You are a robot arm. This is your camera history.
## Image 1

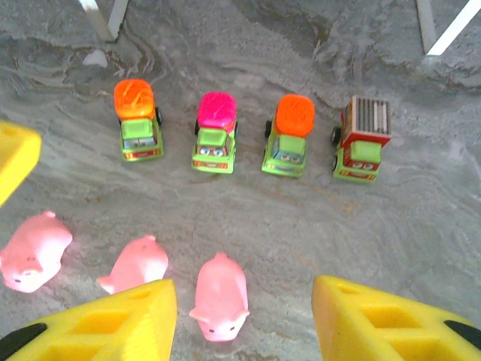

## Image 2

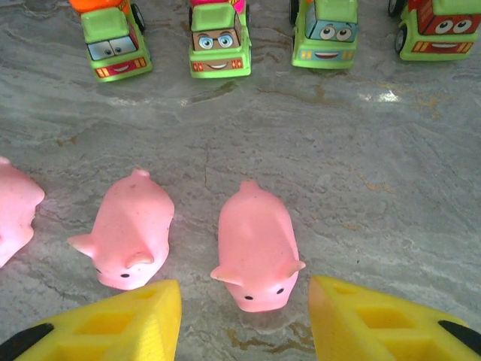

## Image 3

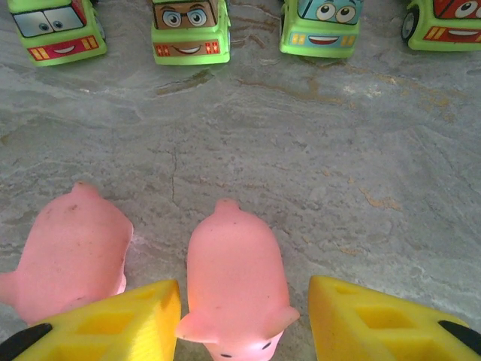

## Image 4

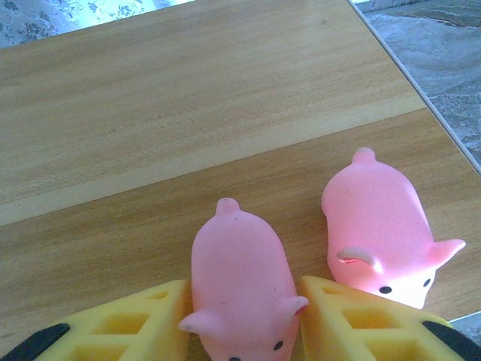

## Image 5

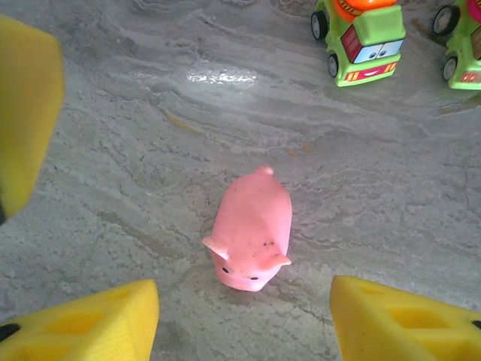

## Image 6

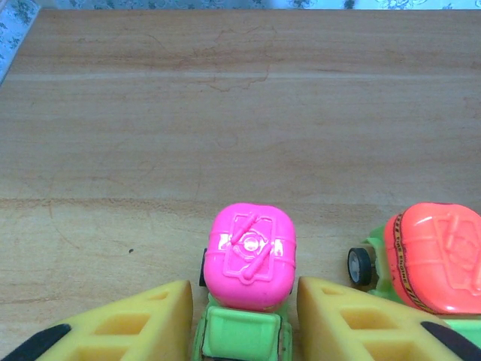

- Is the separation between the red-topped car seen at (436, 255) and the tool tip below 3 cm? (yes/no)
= no
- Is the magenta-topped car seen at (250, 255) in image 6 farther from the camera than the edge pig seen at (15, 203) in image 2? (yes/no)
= no
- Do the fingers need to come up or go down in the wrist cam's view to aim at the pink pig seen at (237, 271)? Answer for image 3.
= up
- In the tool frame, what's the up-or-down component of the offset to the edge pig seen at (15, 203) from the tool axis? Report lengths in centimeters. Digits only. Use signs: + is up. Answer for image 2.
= +0.8
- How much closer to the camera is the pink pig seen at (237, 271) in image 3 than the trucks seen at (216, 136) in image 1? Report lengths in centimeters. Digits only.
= 11.1
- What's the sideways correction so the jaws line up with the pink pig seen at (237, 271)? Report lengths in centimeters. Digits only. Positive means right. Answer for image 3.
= -0.2
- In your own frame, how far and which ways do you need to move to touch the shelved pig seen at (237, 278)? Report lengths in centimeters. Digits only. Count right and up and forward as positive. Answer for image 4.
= [-0.2, +1.8, -1.3]
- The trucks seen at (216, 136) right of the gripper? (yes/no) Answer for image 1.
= no
